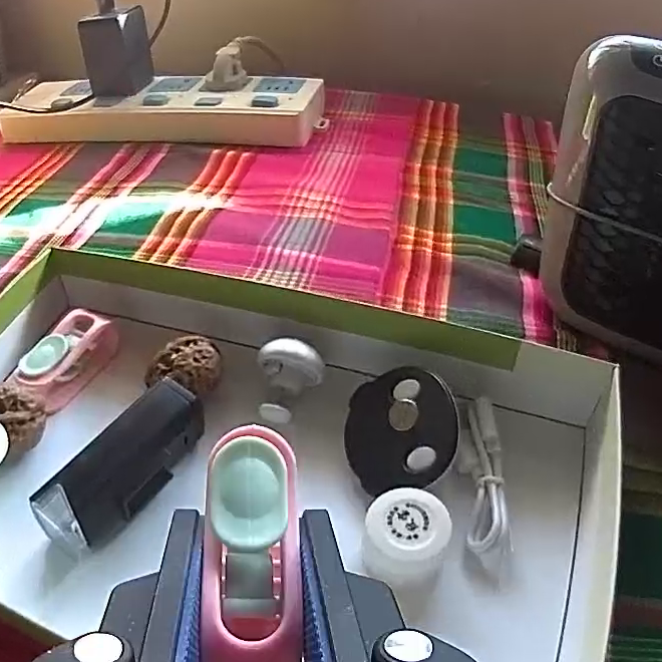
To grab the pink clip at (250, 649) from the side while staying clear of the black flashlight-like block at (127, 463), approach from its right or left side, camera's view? Right.
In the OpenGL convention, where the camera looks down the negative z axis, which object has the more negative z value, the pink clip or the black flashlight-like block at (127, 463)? The black flashlight-like block.
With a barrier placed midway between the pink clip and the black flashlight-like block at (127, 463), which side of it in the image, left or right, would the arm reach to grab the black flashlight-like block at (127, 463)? Left.
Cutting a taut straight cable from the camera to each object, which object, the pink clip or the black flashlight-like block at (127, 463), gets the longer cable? The black flashlight-like block.
